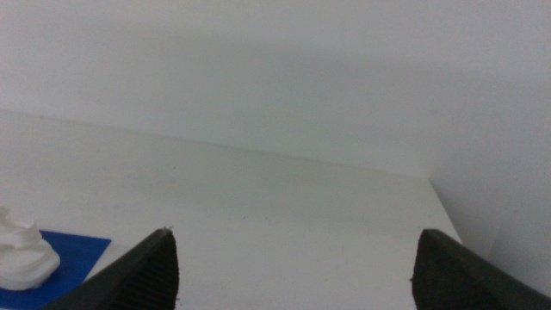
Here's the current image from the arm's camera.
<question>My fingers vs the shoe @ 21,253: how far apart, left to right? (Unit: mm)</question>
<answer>Left 221 mm.</answer>
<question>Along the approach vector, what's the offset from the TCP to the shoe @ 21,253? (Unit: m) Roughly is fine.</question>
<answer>About 0.18 m.</answer>
